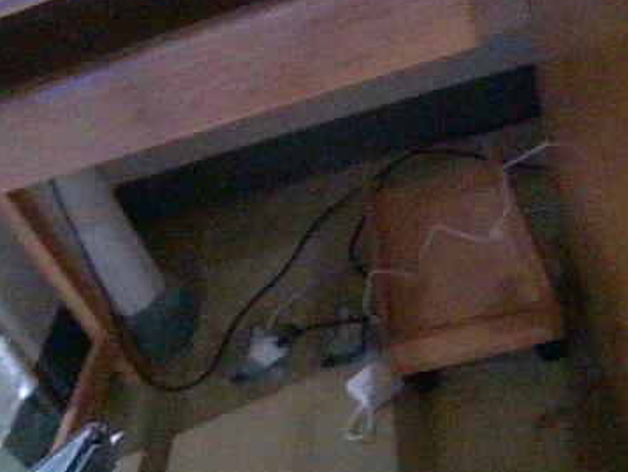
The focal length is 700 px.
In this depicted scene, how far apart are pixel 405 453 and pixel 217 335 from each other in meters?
0.432

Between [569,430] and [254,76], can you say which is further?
[569,430]

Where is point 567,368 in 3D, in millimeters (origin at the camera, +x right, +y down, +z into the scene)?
(338, 177, 912)

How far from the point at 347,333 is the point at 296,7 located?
0.808 meters

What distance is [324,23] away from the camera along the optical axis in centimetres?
33.2

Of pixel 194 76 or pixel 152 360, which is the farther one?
pixel 152 360

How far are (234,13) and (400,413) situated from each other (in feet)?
2.373

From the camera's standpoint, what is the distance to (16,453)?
1.065m

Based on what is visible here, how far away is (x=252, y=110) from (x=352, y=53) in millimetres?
57

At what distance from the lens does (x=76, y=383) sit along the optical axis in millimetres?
1173

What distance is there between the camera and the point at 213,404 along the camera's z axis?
42.48 inches

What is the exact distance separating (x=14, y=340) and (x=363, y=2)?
3.018ft

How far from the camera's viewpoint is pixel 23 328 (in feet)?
3.577

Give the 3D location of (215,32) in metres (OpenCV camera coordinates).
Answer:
(-0.046, -0.094, 0.338)

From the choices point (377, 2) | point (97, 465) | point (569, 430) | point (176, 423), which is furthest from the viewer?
point (176, 423)

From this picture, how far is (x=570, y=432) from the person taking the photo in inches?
33.36

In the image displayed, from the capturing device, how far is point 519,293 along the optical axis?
36.82 inches

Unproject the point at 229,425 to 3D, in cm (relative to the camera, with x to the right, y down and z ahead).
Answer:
(-12.7, 28.4, 103.6)

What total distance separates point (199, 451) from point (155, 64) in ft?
2.583

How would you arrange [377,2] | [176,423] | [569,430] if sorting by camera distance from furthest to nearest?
1. [176,423]
2. [569,430]
3. [377,2]

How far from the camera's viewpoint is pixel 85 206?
3.576 ft

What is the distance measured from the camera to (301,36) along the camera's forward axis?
0.336 meters
